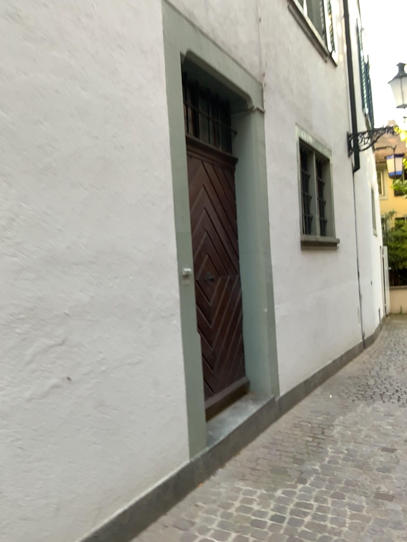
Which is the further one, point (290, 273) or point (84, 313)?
point (290, 273)

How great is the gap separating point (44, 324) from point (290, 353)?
10.8 feet

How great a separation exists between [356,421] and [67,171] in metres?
3.33

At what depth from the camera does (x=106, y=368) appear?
2299 millimetres

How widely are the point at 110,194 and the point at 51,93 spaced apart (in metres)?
0.57

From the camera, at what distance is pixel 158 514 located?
8.31ft

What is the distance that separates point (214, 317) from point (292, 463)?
130 centimetres

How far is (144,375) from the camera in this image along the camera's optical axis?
2.59 meters

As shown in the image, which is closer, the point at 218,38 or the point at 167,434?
the point at 167,434

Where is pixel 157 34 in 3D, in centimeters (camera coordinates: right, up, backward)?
(-28, 143, -281)

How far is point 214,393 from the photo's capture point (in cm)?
384

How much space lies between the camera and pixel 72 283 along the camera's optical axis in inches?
83.7

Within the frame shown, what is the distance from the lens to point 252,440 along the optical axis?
360 centimetres

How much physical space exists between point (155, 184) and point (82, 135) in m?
0.64

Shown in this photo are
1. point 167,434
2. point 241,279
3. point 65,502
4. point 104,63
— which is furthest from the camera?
point 241,279

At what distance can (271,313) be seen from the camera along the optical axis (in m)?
4.44

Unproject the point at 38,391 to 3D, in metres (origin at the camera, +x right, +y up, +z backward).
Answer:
(-0.69, -0.53, -1.91)

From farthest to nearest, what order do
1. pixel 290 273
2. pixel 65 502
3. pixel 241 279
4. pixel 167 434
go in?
pixel 290 273 → pixel 241 279 → pixel 167 434 → pixel 65 502

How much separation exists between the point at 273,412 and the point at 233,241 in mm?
1630

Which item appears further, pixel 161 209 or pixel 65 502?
pixel 161 209

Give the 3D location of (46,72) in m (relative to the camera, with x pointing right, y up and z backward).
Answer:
(-0.69, 0.86, -2.03)

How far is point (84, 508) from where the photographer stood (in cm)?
211

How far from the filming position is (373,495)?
2.74 metres
